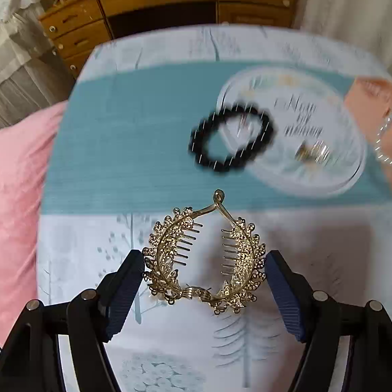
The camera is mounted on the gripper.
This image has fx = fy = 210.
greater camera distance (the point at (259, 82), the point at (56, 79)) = the point at (56, 79)
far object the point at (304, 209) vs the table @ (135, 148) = the table @ (135, 148)
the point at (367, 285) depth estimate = 5.8 inches
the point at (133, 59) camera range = 11.0 inches
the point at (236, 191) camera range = 7.6 inches
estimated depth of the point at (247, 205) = 7.4 inches
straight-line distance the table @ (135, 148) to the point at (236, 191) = 4.6 inches
